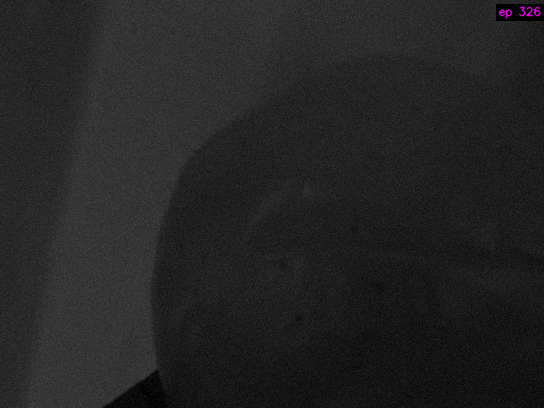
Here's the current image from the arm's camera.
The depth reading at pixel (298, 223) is 6.2 centimetres.
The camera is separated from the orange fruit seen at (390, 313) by 5.8 centimetres.
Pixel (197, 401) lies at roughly 6.6 centimetres from the camera.
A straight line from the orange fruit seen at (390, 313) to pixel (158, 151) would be 11.4 centimetres long.
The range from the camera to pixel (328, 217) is 6.2 centimetres.
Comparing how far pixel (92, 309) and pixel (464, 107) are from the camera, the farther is pixel (92, 309).
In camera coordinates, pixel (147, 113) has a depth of 15.8 centimetres.
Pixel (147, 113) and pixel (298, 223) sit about 10.4 centimetres from each other.
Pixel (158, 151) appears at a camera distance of 16.1 centimetres.
